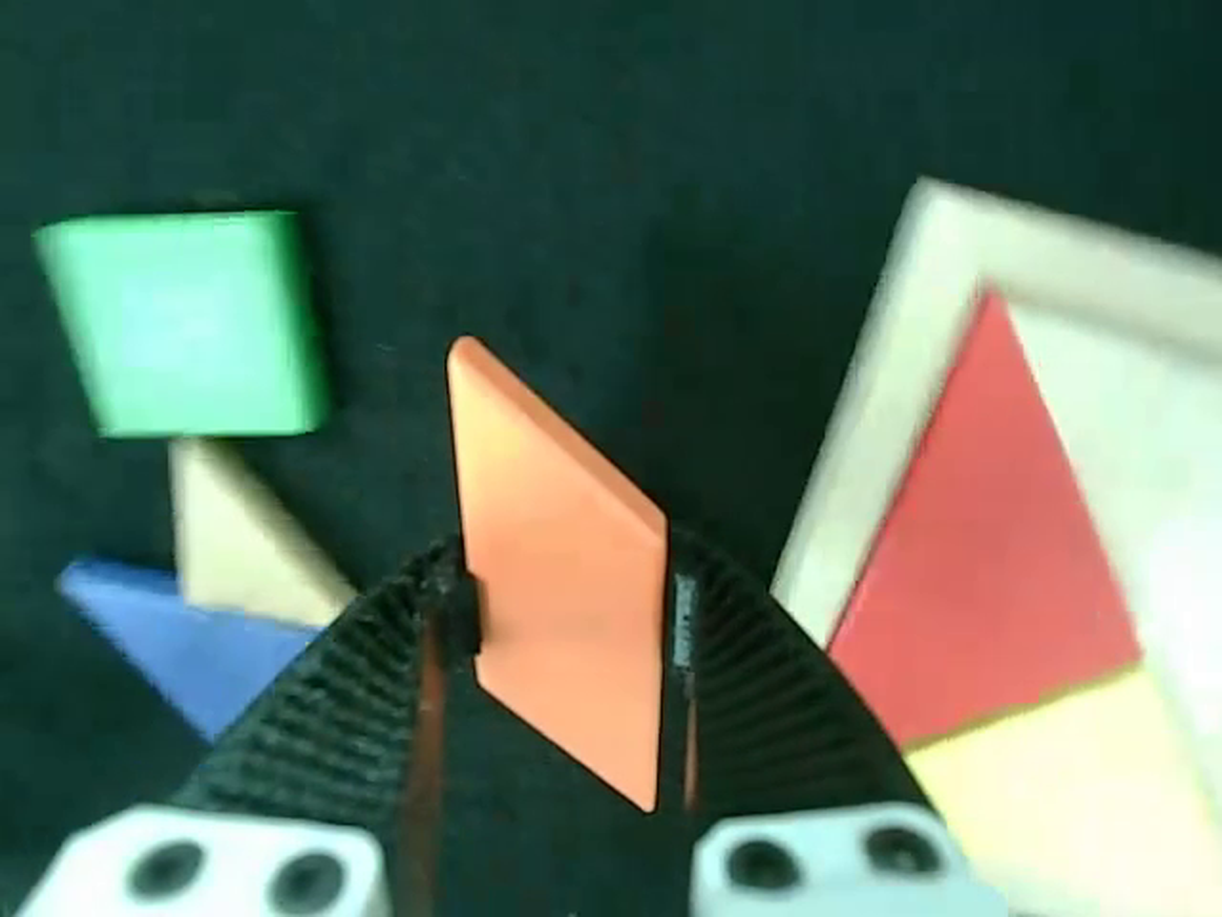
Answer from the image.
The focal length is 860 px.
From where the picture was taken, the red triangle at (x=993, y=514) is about fifteen centimetres away.
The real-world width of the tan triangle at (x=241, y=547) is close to four centimetres.
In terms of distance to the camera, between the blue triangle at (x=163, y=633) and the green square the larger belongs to the blue triangle.
